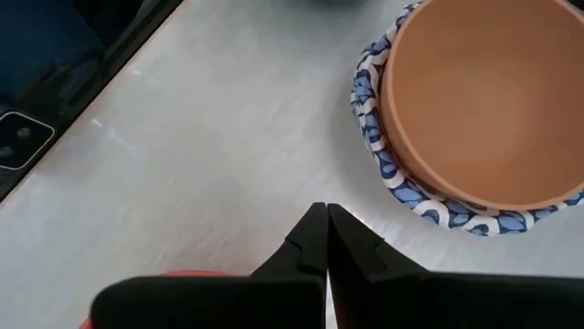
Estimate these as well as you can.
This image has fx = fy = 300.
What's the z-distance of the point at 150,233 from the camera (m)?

0.240

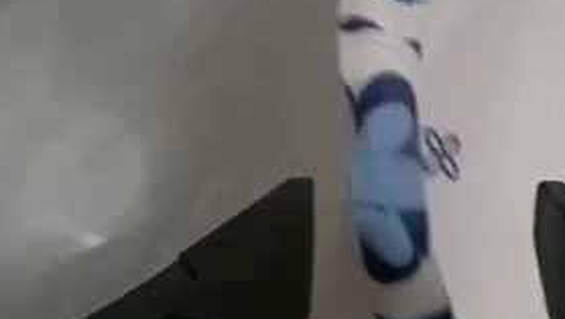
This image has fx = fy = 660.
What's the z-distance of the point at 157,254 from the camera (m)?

0.115

